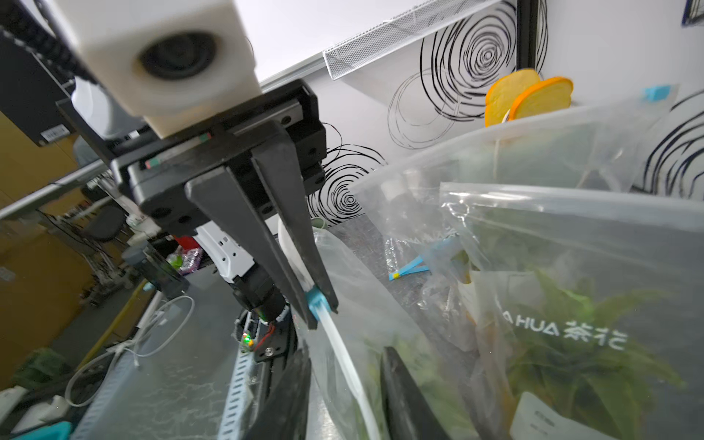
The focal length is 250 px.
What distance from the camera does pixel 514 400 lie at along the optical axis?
0.185m

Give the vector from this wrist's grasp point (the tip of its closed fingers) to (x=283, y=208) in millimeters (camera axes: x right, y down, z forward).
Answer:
(-29, -55, 17)

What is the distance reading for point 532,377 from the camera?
175mm

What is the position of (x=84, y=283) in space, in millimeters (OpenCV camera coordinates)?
(-2847, 656, 2674)

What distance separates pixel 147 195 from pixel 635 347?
25.3 centimetres

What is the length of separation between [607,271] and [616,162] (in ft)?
0.486

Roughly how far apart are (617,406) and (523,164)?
0.555ft

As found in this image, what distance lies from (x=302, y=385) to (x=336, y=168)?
0.685m

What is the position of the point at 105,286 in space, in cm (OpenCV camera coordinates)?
(-268.8, 70.8, 274.6)

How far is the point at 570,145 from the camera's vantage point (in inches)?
8.24

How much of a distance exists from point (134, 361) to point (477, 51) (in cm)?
112.0

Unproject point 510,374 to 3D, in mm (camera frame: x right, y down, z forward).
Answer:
(124, 109, 184)

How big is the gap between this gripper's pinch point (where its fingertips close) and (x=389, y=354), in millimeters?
18

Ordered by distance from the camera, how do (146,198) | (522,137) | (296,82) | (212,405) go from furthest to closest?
(212,405) → (522,137) → (296,82) → (146,198)

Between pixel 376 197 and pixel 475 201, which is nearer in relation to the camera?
pixel 475 201

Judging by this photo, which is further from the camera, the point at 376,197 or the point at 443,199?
the point at 376,197

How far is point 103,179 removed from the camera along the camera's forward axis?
763 millimetres

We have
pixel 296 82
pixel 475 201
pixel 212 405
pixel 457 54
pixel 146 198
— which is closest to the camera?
pixel 146 198

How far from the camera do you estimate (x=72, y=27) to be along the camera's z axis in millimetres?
44

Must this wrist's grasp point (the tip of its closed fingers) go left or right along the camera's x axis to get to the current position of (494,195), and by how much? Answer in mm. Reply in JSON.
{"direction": "right", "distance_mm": 92}

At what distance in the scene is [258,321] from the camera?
533 millimetres

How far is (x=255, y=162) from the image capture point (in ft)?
0.366

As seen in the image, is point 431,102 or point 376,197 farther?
point 431,102

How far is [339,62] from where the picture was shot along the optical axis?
1.807 feet

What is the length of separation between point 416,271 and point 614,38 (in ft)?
1.765

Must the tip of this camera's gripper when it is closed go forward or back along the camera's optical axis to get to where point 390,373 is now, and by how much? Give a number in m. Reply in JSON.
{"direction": "back", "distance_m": 0.017}

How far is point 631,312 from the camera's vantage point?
0.129m
